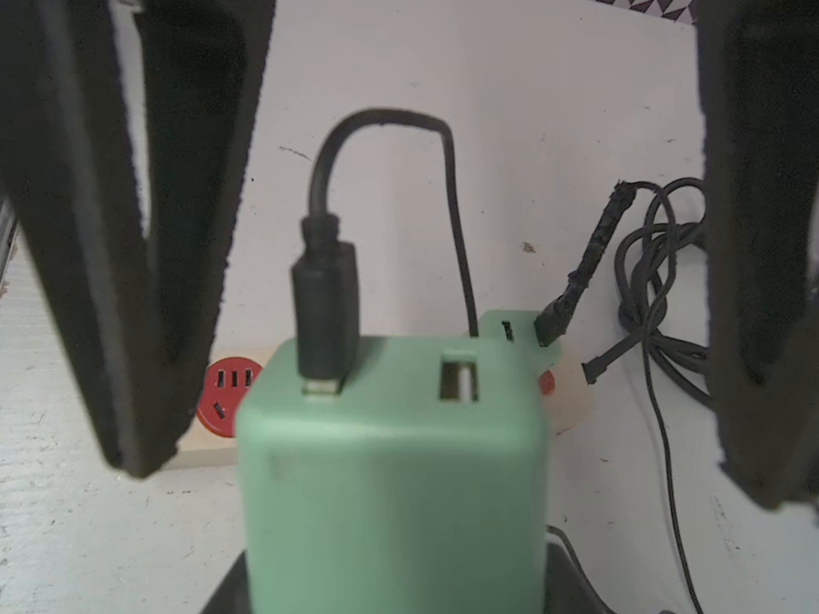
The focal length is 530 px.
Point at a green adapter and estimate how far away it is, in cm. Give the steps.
Pixel: (392, 473)
Endpoints: (243, 498), (545, 516)
Size in pixels = √((545 − 243)² + (516 − 498)²) = 303 px
Physical size ≈ 3.8 cm
Distance from the camera = focal length × physical size / size in pixels = 530 × 3.8 / 303 = 6.6 cm
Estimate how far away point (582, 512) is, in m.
0.308
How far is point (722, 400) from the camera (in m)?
0.082
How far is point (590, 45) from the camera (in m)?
0.579
